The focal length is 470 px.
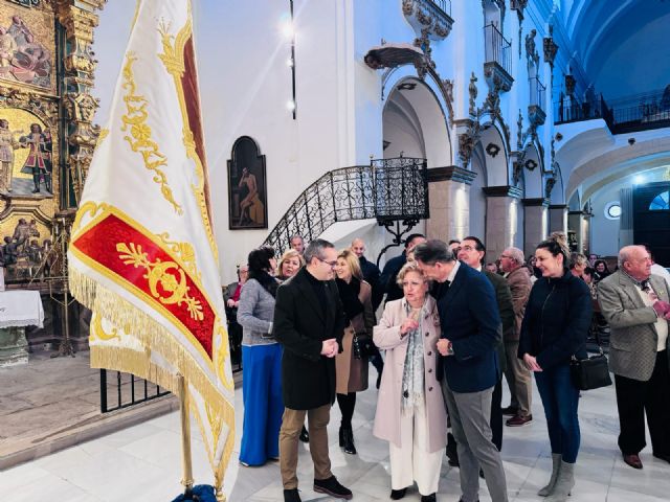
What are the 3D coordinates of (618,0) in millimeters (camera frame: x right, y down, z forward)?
(14455, -12799, 23781)

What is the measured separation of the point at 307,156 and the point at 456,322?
6.94m

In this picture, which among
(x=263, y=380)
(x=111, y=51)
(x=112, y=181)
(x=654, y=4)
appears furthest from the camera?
(x=654, y=4)

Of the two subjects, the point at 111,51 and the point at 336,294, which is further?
the point at 111,51

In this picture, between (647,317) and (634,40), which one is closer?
(647,317)

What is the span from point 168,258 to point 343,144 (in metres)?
7.16

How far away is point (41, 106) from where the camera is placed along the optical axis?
26.2 feet

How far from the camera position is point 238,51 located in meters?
10.5

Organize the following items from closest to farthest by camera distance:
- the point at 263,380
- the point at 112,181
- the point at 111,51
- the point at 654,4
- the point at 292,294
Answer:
the point at 112,181
the point at 292,294
the point at 263,380
the point at 111,51
the point at 654,4

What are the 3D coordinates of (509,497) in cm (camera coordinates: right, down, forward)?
(118, 167, 316)

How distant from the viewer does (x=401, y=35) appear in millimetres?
9852

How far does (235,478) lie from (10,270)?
621 cm

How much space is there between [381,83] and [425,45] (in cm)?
203

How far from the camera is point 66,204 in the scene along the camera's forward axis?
26.9ft

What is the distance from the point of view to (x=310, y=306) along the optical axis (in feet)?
9.77

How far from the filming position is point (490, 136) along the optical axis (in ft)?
48.1

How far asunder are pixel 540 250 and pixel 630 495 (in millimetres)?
1802

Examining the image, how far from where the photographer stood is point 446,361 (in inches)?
110

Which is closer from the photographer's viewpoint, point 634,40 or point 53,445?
point 53,445

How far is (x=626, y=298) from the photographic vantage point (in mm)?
3510

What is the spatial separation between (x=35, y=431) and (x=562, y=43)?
950 inches

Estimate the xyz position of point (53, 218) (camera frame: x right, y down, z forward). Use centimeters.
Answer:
(-486, -57, 805)

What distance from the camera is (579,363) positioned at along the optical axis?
10.1 feet
